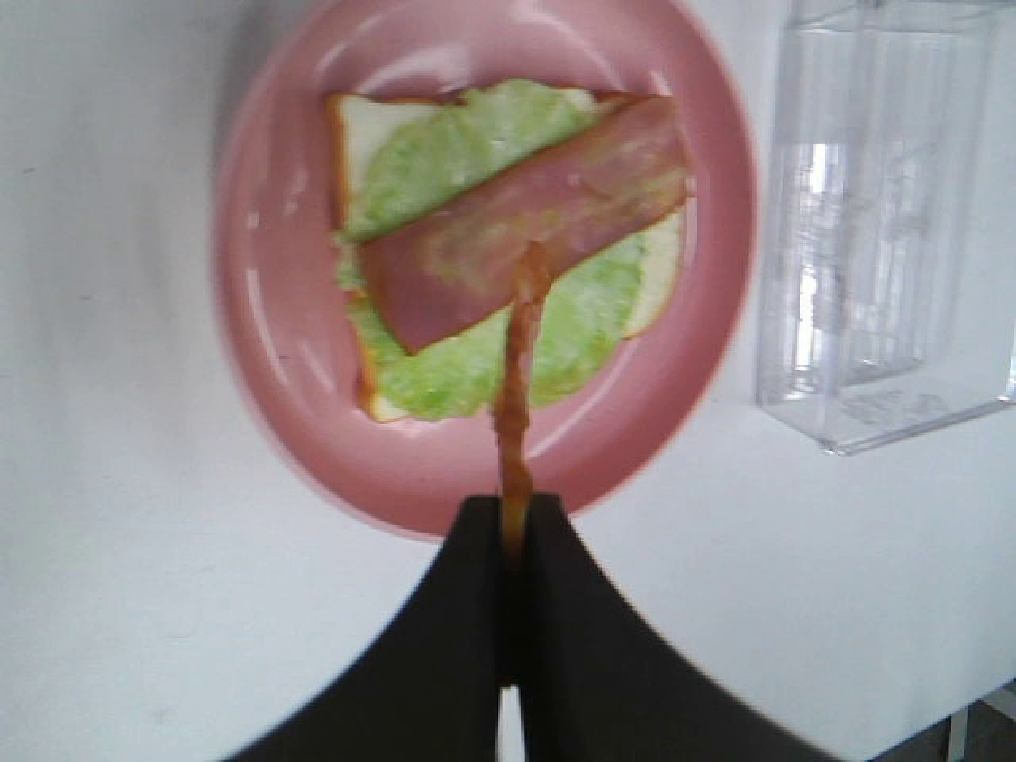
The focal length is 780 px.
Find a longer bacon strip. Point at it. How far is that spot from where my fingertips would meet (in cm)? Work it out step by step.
Where the fingertips would meet: pixel (504, 552), depth ≈ 12.1 cm
Longer bacon strip: pixel (438, 273), depth ≈ 25.4 cm
Ahead = object depth − fingertip depth = 25.4 − 12.1 = 13.3 cm
Right of the fingertips ≈ -2.1 cm
Down from the fingertips ≈ -5.5 cm
Total distance = √(ahead² + right² + down²) = √(13.3² + (-2.1)² + (-5.5)²) = 14.5 cm
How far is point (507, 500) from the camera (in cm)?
11.3
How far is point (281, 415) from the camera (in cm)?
26.0
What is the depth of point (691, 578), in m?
0.389
